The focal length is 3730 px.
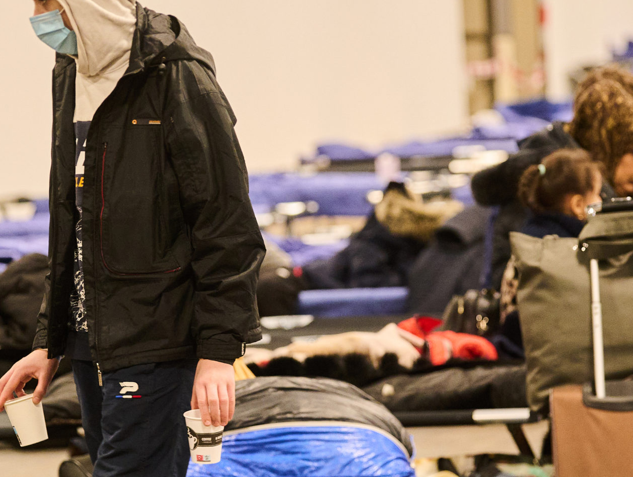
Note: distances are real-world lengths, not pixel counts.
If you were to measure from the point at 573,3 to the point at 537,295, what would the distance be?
44676mm

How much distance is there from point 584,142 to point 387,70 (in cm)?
3157

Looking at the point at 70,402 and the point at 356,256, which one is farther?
the point at 356,256

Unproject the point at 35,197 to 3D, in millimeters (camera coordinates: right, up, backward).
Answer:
(-2067, 301, -27481)

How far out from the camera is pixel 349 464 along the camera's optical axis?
9.05 meters

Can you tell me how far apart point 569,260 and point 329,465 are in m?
0.98

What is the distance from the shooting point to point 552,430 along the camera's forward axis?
9.46 metres

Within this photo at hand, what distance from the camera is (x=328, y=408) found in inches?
372

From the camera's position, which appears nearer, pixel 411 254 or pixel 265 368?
pixel 265 368

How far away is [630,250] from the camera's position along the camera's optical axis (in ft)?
31.2

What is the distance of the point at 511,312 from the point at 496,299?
0.34 m

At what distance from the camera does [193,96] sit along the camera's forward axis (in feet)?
23.9

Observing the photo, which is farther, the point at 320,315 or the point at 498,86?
the point at 498,86

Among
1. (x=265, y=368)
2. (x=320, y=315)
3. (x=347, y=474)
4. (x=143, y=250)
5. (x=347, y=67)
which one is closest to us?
(x=143, y=250)

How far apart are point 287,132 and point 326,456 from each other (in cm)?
2909

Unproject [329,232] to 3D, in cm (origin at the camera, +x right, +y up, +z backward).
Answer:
(8, 4, -2342)

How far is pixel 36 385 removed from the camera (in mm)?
7679

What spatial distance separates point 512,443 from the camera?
46.9 feet

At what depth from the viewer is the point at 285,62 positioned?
124 ft

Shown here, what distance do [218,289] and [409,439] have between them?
2.54 meters

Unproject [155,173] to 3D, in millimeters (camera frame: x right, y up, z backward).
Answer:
(-310, 126, -7219)

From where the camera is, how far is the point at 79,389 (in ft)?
24.7

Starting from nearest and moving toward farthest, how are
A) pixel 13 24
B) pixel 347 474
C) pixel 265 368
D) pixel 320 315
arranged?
pixel 347 474 → pixel 265 368 → pixel 320 315 → pixel 13 24
